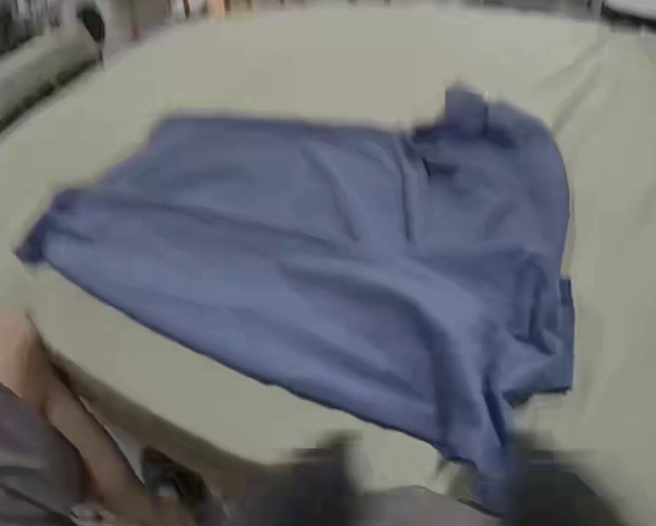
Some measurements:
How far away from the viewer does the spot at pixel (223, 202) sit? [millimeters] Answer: 464
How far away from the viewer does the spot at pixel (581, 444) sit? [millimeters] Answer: 216
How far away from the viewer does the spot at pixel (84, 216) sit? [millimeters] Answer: 499
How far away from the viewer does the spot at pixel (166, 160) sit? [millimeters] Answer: 567
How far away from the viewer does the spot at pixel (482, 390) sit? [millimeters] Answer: 247
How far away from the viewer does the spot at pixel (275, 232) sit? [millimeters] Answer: 405
